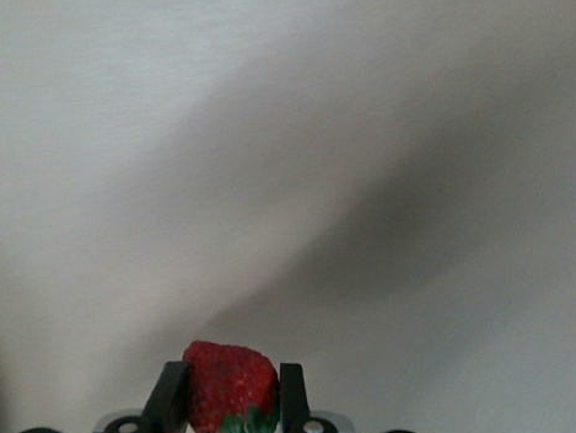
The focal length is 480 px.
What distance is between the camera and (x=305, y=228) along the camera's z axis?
7.42 inches

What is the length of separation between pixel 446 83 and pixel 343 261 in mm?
78

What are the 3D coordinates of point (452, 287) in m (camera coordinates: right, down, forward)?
(0.067, 0.029, 0.198)

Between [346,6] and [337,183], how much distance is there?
64mm

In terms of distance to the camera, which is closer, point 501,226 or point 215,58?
point 215,58

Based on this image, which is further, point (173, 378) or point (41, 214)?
point (41, 214)

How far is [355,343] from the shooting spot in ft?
0.662

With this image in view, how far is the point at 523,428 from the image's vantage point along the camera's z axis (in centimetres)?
21.7

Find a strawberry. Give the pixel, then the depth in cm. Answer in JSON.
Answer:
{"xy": [229, 395], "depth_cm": 13.6}

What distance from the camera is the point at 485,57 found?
177mm

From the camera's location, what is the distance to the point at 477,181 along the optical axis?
0.616 feet

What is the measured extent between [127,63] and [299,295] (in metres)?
0.111

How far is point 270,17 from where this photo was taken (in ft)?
0.554

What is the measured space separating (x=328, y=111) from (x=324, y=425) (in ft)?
0.355

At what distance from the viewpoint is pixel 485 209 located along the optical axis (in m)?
0.191

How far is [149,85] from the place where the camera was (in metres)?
0.172

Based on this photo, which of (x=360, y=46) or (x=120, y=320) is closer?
(x=360, y=46)

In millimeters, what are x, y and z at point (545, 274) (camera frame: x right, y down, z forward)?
(105, 24, 199)
